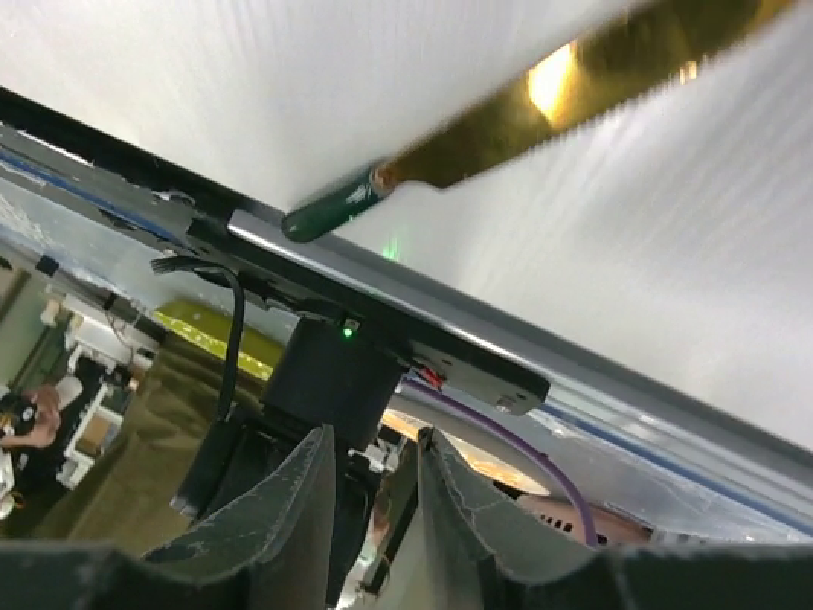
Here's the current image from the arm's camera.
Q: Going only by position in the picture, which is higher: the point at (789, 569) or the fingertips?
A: the fingertips
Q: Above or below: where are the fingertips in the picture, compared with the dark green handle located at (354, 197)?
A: below
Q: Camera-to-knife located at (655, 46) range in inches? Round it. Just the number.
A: 3
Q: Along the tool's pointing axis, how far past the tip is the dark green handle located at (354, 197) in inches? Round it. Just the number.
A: 3
